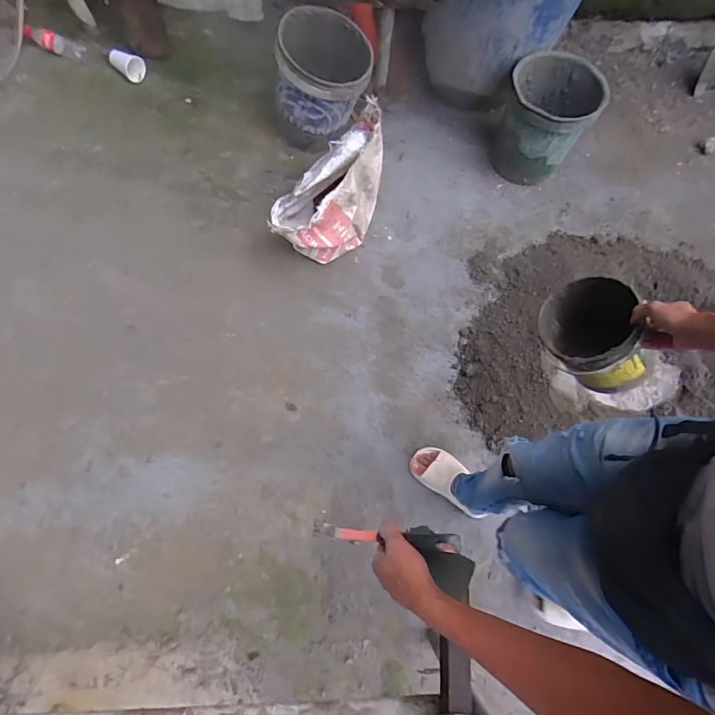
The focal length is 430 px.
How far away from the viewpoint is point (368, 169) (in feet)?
4.20

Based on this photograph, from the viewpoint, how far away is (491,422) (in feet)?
4.28

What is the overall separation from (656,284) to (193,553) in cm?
155.5

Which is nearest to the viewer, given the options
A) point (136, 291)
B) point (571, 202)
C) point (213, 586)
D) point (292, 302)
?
point (213, 586)

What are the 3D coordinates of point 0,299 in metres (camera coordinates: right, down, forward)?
(-0.991, -0.160, 1.192)

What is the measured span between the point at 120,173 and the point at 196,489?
3.286 feet

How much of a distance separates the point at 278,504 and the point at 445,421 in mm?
558

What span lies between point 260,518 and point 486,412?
28.79 inches

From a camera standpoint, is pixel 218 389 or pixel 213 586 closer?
pixel 213 586

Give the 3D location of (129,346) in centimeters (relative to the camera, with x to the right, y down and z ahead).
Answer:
(-64.8, -3.2, 122.0)

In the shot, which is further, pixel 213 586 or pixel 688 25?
pixel 688 25

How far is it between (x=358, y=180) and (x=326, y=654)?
134.6 cm

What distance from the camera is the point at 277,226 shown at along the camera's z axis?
1.18 m

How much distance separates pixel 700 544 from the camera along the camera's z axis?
0.43 metres

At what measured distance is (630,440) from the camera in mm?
603

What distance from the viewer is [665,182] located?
152.7 cm

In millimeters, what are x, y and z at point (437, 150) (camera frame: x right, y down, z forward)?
(300, -779, 1616)

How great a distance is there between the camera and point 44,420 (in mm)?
1138

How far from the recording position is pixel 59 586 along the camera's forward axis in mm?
1029

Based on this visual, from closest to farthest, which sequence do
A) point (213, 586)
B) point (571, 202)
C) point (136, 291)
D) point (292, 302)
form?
point (213, 586) < point (136, 291) < point (292, 302) < point (571, 202)

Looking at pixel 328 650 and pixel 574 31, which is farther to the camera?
pixel 574 31

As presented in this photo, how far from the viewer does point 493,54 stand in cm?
129.6

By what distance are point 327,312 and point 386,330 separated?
202 mm
